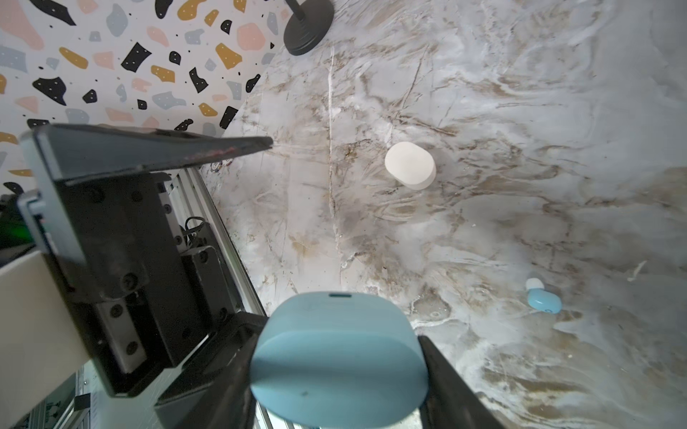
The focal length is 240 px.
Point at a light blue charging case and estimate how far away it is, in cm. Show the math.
Location: (340, 368)
Opposite edges: (252, 360), (424, 360)
Size in the image = 424 - 252 = 172 px
Actual size ≈ 5.4 cm
Depth = focal length * actual size / size in the image = 240 * 5.4 / 172 = 7.5 cm
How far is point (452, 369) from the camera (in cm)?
7.5
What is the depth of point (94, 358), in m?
0.11
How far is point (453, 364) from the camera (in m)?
0.22
